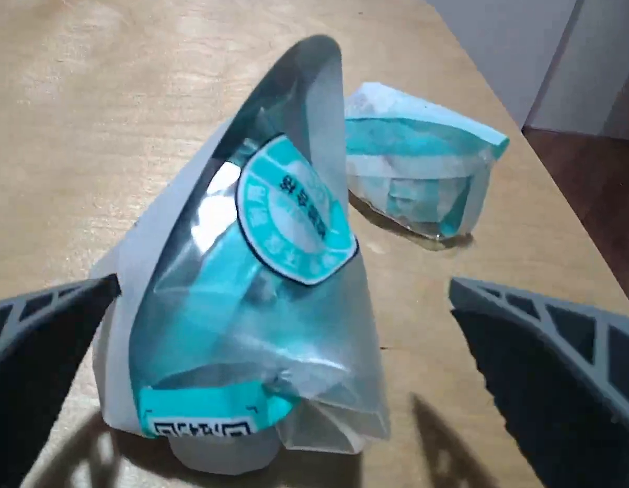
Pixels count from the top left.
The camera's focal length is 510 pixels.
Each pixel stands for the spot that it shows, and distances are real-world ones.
Please estimate how far the point at 557,57 lies from the point at 448,86. Tell me briefly.
Roughly 169.3cm.
How much more distant from the viewpoint is the point at 557,57 than the point at 303,170? Tell me briefly.
Around 160.3cm, I think.
Based on this photo, what's the distance between the point at 583,183 and the point at 335,287? Tell me briefly.
182.6cm
Which is further off, the point at 448,86 or the point at 335,287? Tell me briefly.
I think the point at 448,86.
Looking at this photo, is the point at 148,48 farther from the camera than the point at 392,470?
yep
